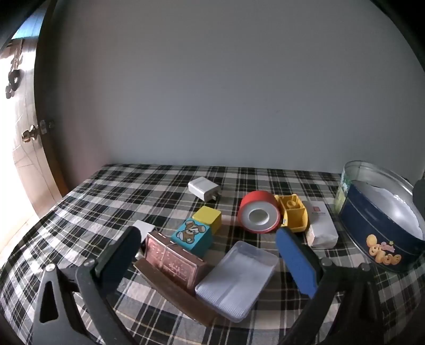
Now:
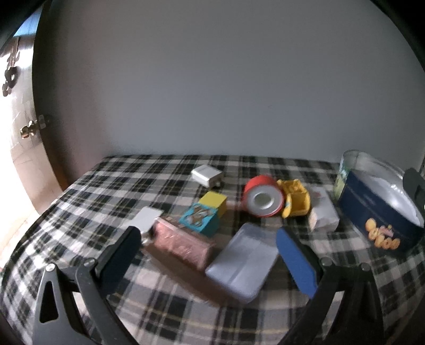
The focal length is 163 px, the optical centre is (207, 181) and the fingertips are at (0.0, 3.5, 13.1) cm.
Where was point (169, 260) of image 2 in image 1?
[159, 277]
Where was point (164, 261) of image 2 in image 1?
[154, 277]
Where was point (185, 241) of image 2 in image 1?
[175, 259]
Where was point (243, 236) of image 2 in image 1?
[236, 254]
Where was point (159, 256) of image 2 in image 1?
[149, 272]
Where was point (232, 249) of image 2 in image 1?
[223, 267]
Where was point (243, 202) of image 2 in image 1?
[239, 217]
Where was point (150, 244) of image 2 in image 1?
[141, 258]
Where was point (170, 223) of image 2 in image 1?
[161, 239]
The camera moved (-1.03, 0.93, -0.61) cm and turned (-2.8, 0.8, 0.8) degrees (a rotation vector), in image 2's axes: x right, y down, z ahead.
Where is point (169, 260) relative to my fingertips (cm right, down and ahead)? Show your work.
Same point in image 1: (159, 277)
Lens distortion: too large to triangulate
Estimated depth ≈ 15.0 cm
Right of the camera ≈ -3.9 cm
Down from the camera ≈ 8.1 cm
Offset = (right, down, depth) − fingertips = (-3.9, 8.1, 15.0) − (0.0, 3.5, 13.1) = (-3.9, 4.6, 1.9) cm
Would the fingertips close on that exact spot? no
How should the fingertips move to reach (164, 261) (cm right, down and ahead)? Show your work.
Same point in image 1: (154, 277)
Lens distortion: too large to triangulate
Estimated depth ≈ 14.8 cm
Right of the camera ≈ -4.4 cm
Down from the camera ≈ 8.1 cm
Offset = (right, down, depth) − fingertips = (-4.4, 8.1, 14.8) − (0.0, 3.5, 13.1) = (-4.4, 4.6, 1.7) cm
Would the fingertips close on that exact spot? no
